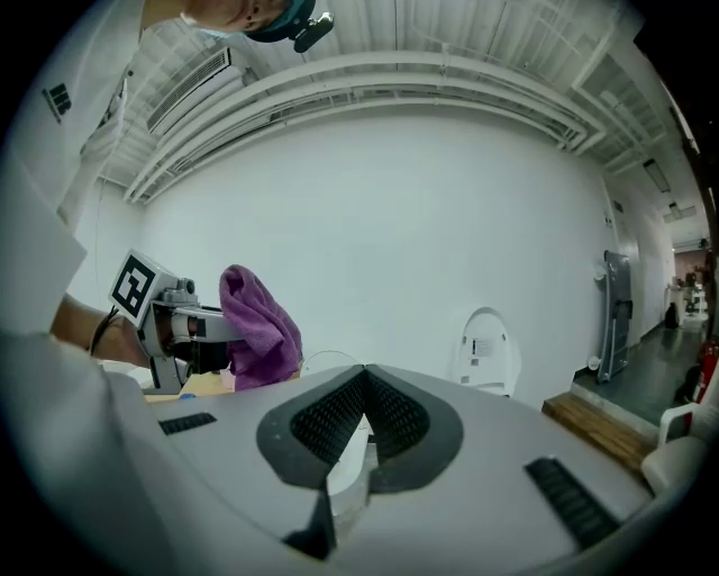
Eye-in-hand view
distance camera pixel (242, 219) 116.9 cm
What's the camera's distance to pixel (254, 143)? 119.4 cm
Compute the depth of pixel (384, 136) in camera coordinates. 102.0 cm
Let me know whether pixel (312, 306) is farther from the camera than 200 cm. nope
